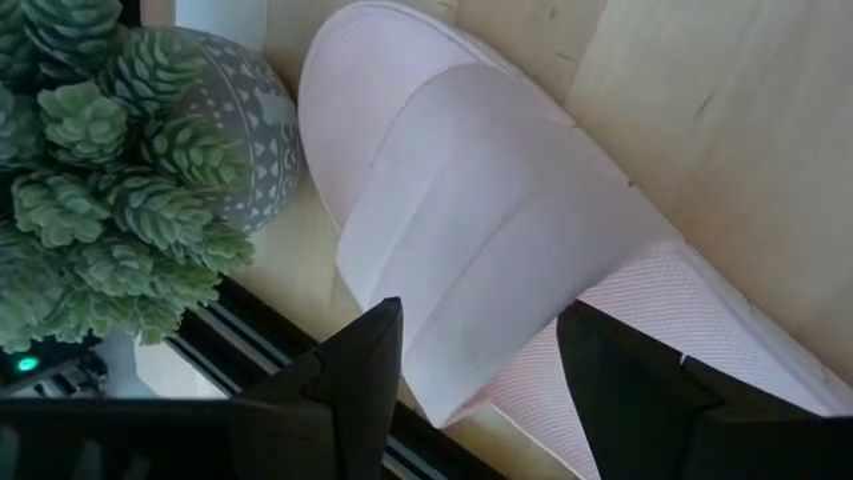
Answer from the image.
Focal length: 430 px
> What is the vector from the point where the gripper's fingertips close together to the plant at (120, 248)? Camera axes: x forward, y left, z up. Unit: m.
(0.020, 0.104, 0.018)
> Starting at the gripper's fingertips, how far do you go along each camera axis (x forward, y left, z up) to get to the pale pink slide? Answer in m as x, y, z.
(0.005, -0.008, 0.024)
